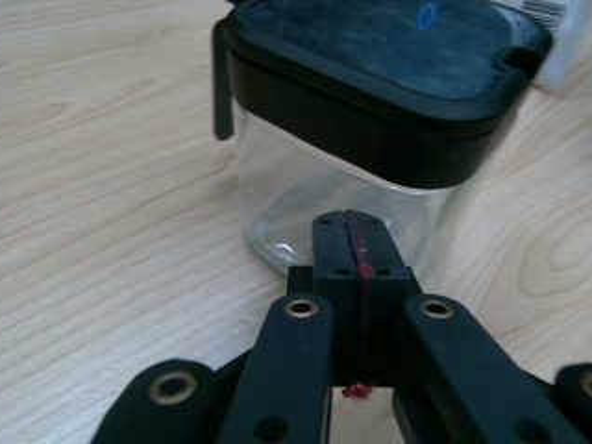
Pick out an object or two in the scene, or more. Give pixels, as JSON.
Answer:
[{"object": "jar", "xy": [357, 130]}]

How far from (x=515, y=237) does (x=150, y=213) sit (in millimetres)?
159

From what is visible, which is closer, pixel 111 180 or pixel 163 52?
pixel 111 180

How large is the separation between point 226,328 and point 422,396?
85mm

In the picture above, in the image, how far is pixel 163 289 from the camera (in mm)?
148

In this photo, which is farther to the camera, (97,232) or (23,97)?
(23,97)

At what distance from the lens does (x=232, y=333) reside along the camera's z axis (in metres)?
0.138

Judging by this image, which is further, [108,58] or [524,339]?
[108,58]

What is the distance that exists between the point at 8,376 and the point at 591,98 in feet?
1.122

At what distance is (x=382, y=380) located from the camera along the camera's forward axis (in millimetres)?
80

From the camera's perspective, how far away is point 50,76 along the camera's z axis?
9.51 inches

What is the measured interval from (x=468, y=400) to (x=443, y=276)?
0.113m

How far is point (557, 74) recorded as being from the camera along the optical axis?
0.254 m

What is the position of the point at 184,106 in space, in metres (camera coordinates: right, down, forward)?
(-0.063, -0.065, 0.228)

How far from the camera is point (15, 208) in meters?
0.171

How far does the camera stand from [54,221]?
0.549 feet

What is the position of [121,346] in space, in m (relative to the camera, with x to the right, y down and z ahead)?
(-0.057, 0.041, 0.133)

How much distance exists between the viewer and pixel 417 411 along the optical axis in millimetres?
67
